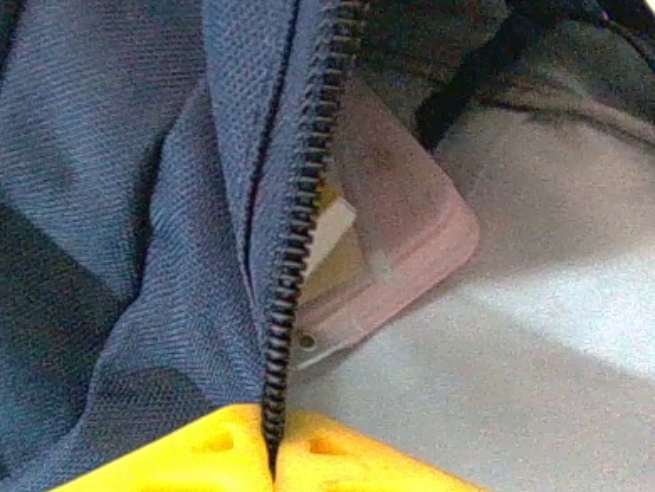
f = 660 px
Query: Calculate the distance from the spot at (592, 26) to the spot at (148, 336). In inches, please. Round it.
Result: About 11 in
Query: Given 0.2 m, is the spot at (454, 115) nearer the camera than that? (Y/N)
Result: N
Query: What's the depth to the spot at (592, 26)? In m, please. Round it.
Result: About 0.32 m
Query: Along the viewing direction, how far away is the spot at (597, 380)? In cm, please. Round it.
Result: About 26 cm
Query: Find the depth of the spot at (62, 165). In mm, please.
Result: About 144 mm
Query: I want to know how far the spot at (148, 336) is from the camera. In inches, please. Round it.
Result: About 6 in
